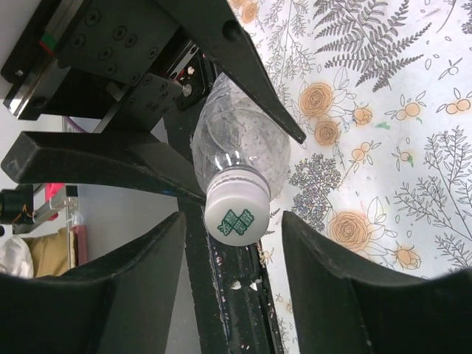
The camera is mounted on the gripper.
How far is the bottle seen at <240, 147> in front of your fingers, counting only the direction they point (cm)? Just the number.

2.9

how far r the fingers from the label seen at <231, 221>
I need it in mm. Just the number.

21

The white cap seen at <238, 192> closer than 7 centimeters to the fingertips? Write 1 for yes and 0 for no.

1

